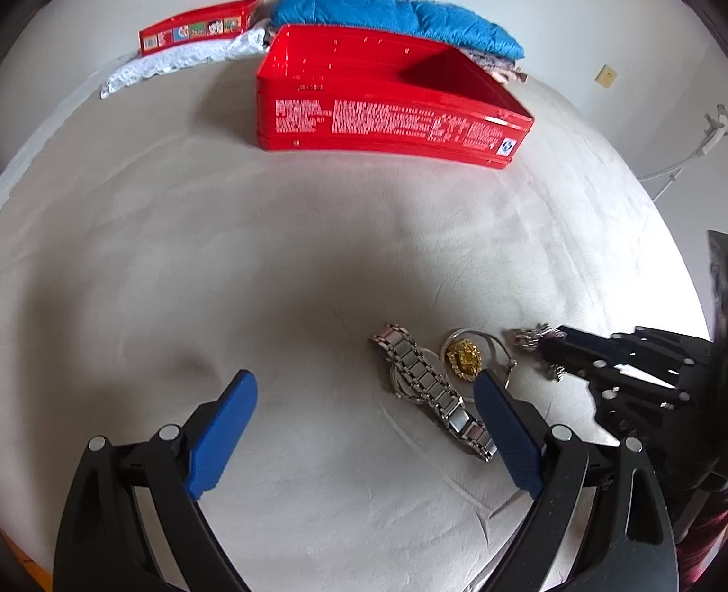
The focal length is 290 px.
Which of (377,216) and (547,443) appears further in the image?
(377,216)

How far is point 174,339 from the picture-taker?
13.5cm

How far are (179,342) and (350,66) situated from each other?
16.18 inches

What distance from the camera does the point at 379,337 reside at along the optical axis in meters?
0.152

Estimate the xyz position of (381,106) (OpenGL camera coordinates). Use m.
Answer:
(0.013, 0.145, -0.190)

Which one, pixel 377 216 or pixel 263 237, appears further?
pixel 377 216

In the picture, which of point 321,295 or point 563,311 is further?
point 563,311

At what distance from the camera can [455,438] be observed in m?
0.139

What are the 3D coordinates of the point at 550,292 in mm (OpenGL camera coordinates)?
(147, 3, -196)

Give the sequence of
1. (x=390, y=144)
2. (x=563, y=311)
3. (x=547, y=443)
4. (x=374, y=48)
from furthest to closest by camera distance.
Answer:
(x=374, y=48), (x=390, y=144), (x=563, y=311), (x=547, y=443)

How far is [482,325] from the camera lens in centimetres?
17.2

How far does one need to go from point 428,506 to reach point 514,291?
151mm

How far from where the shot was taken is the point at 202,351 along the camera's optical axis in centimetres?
13.6

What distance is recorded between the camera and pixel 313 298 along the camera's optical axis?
16.1cm

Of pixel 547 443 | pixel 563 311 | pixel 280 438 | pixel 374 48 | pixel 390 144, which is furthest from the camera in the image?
pixel 374 48

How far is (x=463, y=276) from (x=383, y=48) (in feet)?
1.177

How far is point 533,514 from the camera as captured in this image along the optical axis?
0.136ft

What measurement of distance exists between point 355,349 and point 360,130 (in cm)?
17.1

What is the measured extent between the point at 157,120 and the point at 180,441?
337mm

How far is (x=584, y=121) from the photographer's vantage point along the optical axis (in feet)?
1.682

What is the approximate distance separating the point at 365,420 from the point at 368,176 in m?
0.173

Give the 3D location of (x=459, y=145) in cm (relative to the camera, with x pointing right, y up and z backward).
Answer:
(8.6, 13.7, -22.9)

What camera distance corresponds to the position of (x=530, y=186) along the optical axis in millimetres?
257
